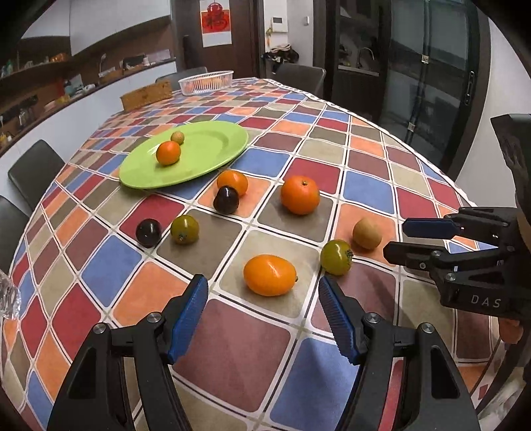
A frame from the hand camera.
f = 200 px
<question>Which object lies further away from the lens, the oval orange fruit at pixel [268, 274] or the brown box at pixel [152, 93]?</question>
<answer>Probably the brown box.</answer>
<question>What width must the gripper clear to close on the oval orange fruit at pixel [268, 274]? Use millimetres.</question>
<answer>Just about 37 mm.</answer>
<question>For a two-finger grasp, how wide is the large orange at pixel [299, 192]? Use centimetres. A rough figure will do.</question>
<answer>Best guess: 4 cm.</answer>
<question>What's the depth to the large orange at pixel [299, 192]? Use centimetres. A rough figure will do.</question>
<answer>Roughly 19 cm from the viewpoint.</answer>
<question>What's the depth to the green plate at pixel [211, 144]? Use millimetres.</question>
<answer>Approximately 315 mm.</answer>
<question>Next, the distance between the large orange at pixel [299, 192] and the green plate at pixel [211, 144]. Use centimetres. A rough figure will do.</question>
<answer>I'd say 20 cm.</answer>
